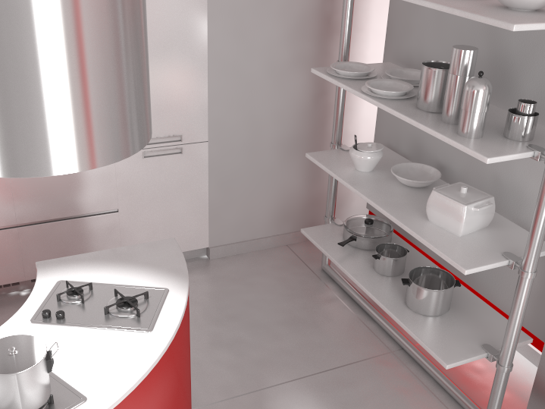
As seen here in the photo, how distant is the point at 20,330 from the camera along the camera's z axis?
2418 mm

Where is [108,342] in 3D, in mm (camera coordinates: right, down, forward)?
(-581, 488, 2372)

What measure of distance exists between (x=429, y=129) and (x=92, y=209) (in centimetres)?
221

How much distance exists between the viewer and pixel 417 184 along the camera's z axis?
3.55 meters

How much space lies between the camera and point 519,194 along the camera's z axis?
10.8 ft

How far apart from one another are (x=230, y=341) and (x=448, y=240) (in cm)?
144

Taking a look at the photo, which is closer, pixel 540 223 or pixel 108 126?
pixel 108 126

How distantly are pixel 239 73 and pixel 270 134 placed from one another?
482 millimetres

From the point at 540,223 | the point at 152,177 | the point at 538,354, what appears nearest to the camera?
the point at 540,223

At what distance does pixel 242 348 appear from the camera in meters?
3.78

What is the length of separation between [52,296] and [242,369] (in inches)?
52.4

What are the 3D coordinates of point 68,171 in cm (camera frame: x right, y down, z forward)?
(-53, -9, 176)

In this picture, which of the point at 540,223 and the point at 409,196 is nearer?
the point at 540,223

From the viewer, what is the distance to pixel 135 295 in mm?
2584

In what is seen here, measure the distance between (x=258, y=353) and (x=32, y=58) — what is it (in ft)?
8.15

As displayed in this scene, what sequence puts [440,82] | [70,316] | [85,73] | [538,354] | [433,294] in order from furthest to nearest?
[538,354] → [433,294] → [440,82] → [70,316] → [85,73]

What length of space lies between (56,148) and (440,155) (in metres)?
2.56

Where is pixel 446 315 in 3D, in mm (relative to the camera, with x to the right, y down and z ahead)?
(900, 571, 3430)

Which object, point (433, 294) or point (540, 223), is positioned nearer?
point (540, 223)

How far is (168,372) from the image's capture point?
2.43 m

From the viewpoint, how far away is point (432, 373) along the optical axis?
358 centimetres

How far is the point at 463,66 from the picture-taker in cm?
288

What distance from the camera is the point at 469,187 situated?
128 inches
